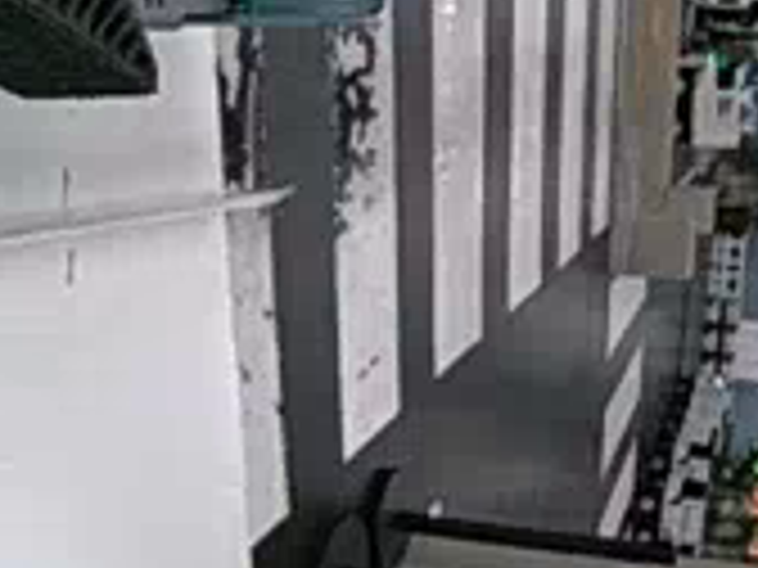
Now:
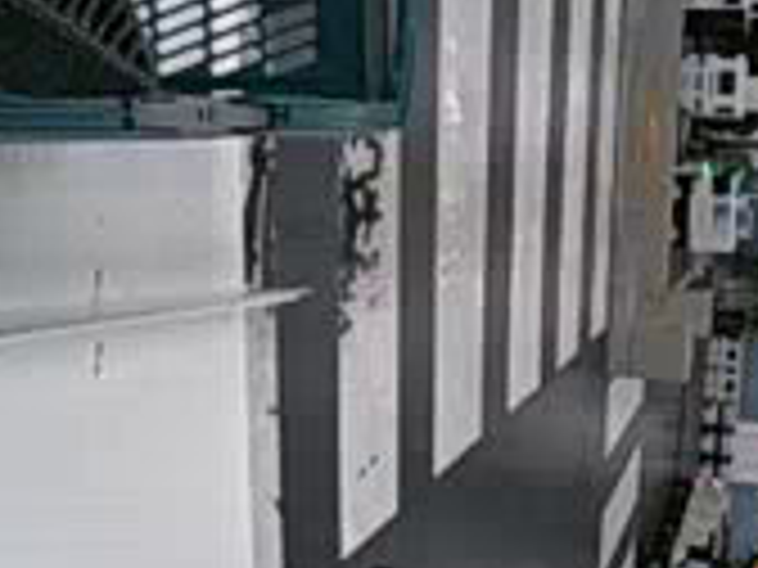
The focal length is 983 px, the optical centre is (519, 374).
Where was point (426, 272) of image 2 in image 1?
[422, 170]
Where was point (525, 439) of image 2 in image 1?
[527, 339]
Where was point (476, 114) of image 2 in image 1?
[472, 6]
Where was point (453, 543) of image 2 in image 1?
[455, 442]
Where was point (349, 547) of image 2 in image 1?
[351, 449]
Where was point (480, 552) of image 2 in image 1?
[482, 452]
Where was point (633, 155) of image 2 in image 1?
[635, 47]
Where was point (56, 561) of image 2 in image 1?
[38, 473]
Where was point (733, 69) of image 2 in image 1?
out of view
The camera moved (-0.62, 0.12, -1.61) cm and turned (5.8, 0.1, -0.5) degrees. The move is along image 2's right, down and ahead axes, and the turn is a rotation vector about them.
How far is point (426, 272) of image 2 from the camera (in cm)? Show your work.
Same point in image 1: (422, 170)
Lens distortion: small
Without the rotation = (422, 170) rotated by (-5.8, -0.1, 0.5) degrees = (423, 271)
Parallax in x = 423 - 426 = -3 px, too small to triangulate
Depth by eye: about 310.3 cm
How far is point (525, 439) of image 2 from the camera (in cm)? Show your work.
Same point in image 1: (527, 339)
Lens distortion: small
Without the rotation = (527, 339) rotated by (-5.8, -0.1, 0.5) degrees = (525, 439)
Parallax in x = 525 - 525 = 0 px, too small to triangulate
Depth by eye: about 459.7 cm
